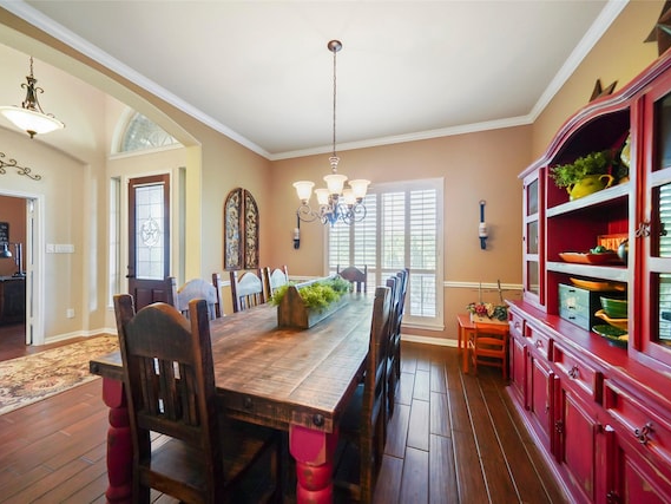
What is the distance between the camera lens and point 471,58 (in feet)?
7.31

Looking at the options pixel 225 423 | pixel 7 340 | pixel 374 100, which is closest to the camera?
pixel 225 423

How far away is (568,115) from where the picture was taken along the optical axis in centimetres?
234

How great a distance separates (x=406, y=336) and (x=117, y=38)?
4.31 meters

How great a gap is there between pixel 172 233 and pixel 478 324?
404cm

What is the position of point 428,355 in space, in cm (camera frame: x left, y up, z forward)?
(-115, -129, 324)

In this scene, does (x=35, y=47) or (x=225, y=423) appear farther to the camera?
(x=35, y=47)

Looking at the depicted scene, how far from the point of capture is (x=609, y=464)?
1054mm

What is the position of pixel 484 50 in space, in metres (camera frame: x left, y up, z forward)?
(-1.21, 1.63, 2.12)

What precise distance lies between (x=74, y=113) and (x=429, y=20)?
15.3ft

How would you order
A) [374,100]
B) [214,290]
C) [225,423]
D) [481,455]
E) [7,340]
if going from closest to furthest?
[225,423]
[481,455]
[214,290]
[374,100]
[7,340]

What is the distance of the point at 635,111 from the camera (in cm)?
111

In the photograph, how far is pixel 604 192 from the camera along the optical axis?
4.43ft

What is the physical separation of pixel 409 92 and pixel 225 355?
2920 millimetres

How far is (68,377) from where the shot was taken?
2677 millimetres

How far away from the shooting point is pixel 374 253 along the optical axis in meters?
3.93

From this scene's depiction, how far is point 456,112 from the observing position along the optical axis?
3.11 meters

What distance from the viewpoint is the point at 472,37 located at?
200cm

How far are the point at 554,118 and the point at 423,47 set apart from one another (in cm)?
160

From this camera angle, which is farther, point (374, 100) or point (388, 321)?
point (374, 100)

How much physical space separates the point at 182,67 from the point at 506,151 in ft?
12.1

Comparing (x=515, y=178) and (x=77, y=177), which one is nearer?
(x=515, y=178)

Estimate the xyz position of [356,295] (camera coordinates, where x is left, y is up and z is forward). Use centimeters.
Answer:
(-25, -51, 304)
